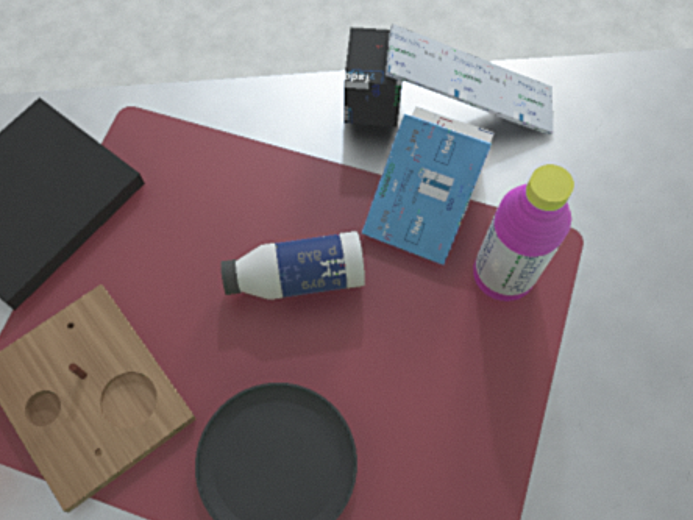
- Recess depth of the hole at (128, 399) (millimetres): 6
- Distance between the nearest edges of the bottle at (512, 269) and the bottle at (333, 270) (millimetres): 100
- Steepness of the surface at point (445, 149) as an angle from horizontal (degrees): 37
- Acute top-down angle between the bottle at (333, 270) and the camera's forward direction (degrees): 80
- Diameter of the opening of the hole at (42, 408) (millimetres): 30
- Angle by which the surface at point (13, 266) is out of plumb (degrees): 90
